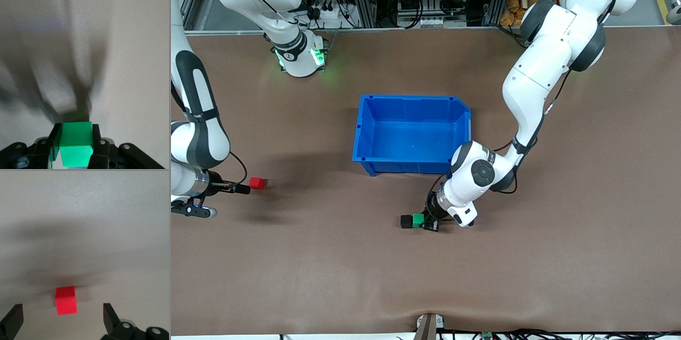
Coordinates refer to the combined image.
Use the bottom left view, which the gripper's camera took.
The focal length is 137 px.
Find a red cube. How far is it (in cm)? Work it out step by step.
Pixel: (65, 300)
Endpoints: (64, 287), (67, 314)
Apparent span = √((67 − 64)² + (314 − 287)²) = 27 px
Physical span ≈ 4.7 cm
Depth = focal length × physical span / apparent span = 137 × 4.7 / 27 = 23.8 cm
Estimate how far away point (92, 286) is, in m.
0.26
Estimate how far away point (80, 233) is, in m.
0.23
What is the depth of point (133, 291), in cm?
26.3
